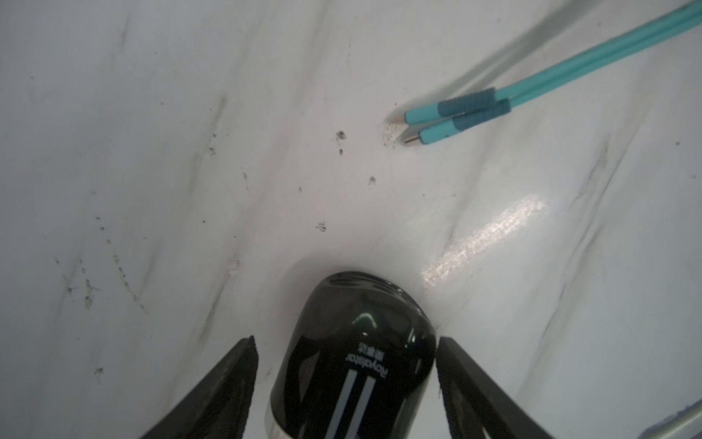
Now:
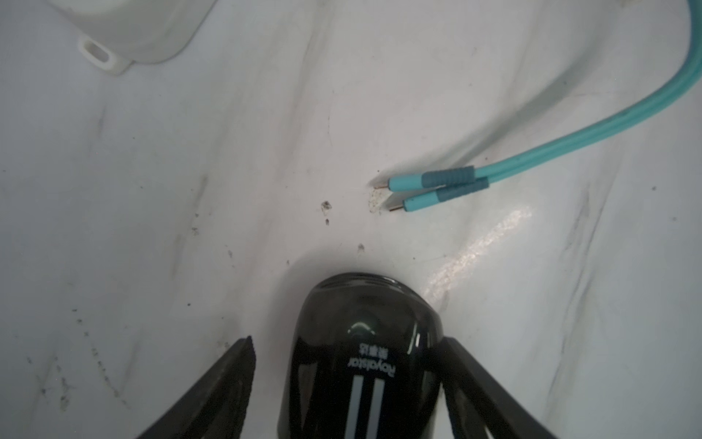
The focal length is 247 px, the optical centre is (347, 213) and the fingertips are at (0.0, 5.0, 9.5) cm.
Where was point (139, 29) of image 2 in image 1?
out of view
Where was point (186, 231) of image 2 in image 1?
[204, 150]
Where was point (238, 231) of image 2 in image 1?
[254, 154]
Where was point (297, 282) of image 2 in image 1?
[308, 209]
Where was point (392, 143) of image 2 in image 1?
[412, 76]
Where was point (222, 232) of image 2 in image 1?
[238, 154]
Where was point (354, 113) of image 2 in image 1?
[376, 42]
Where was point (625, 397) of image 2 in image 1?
[616, 347]
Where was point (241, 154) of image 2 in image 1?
[260, 77]
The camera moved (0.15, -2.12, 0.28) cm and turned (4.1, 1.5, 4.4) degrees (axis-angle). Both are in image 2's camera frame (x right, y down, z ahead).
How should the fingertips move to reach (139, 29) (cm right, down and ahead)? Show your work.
Match in image 1: out of view, so can't triangulate
Depth by eye ≈ 8.9 cm
Right of the camera ≈ -7.6 cm
Down from the camera ≈ -6.3 cm
Offset = (right, down, depth) - fingertips = (-7.6, -6.3, 8.9) - (0.0, 5.0, 9.5) = (-7.6, -11.3, -0.6) cm
Between the fingers? no
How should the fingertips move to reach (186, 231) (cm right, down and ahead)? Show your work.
Match in image 1: (204, 150)
Lens distortion: small, but non-square pixels can throw off triangulation
Depth by eye ≈ 10.9 cm
Right of the camera = (x - centre x) * depth / focal length = (186 - 347) * 10.9 / 247 = -7.1 cm
Down from the camera = (y - centre y) * depth / focal length = (231 - 213) * 10.9 / 247 = 0.8 cm
Offset = (right, down, depth) - fingertips = (-7.1, 0.8, 10.9) - (0.0, 5.0, 9.5) = (-7.1, -4.2, 1.4) cm
Between the fingers? no
